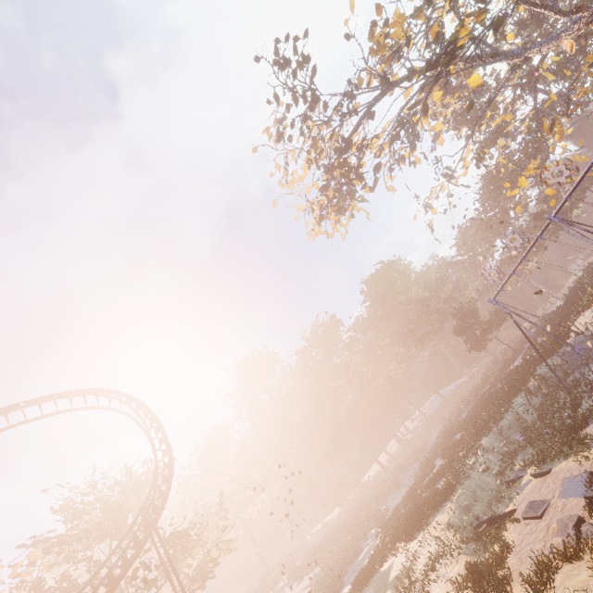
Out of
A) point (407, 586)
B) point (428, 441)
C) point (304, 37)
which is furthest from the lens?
point (428, 441)

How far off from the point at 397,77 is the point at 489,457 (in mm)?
27562

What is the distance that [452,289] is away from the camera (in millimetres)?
52781

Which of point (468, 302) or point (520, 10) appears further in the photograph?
point (468, 302)

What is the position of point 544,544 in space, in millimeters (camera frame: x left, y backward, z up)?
(-8203, -9812, -8203)

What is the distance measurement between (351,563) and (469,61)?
152 feet

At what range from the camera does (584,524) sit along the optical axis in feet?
28.5

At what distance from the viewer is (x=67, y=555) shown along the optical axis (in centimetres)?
2148

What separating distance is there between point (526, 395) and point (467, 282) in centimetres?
3807

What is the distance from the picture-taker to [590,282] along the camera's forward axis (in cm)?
2634

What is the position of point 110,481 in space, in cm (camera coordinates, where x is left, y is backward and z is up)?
(1912, -3052, -1902)

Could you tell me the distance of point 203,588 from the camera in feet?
90.5

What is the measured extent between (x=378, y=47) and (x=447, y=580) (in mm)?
26762

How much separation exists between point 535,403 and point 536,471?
8340 mm

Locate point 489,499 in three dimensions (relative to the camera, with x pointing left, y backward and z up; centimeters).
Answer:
(-1000, -1534, -1052)

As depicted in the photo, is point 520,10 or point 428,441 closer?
point 520,10

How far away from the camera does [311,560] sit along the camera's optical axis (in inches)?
1577

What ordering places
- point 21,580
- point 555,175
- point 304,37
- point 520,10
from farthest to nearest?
point 555,175
point 520,10
point 21,580
point 304,37

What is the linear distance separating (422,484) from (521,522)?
1825 centimetres

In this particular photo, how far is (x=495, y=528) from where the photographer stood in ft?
42.5

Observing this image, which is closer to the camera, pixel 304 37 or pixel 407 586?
pixel 407 586

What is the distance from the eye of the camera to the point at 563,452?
12508 millimetres

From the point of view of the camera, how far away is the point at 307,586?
1405 inches
